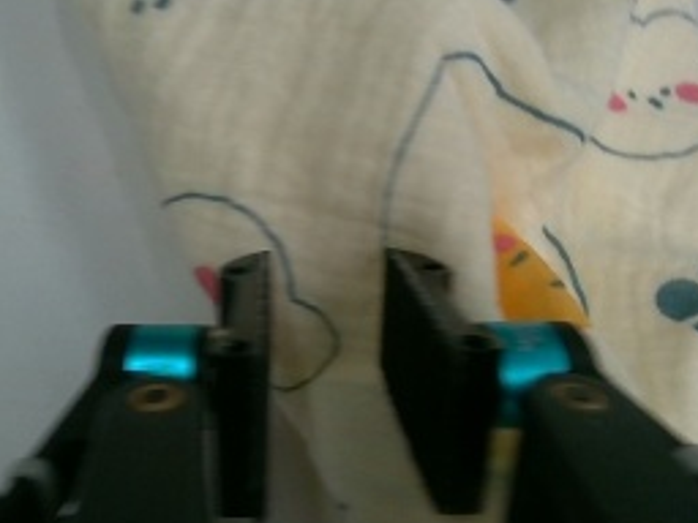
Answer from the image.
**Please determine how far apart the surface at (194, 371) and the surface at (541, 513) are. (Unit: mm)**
43 millimeters

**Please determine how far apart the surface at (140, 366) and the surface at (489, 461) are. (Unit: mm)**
46 millimeters

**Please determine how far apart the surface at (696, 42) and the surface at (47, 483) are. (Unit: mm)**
214 millimeters

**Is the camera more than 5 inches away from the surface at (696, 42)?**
yes

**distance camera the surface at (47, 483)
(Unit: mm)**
57 millimeters

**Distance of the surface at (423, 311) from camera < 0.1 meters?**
yes

